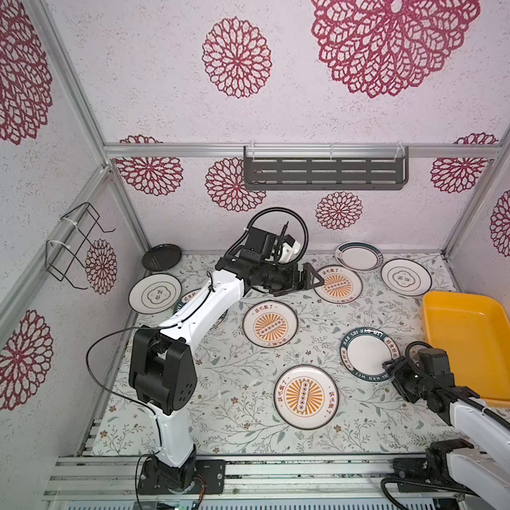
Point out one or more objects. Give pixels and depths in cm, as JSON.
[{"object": "small black dish", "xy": [162, 257], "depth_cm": 121.6}]
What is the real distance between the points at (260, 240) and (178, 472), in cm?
50.1
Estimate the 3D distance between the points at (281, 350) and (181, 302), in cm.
38.2
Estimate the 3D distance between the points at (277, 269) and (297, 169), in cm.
37.6
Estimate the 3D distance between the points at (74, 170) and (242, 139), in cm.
46.5
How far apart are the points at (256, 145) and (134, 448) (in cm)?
89.0
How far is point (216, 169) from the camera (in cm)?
102.1
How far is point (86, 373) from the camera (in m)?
0.485
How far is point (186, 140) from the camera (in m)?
0.942
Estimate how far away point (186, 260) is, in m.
1.229
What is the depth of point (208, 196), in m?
1.101
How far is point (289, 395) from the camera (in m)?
0.882
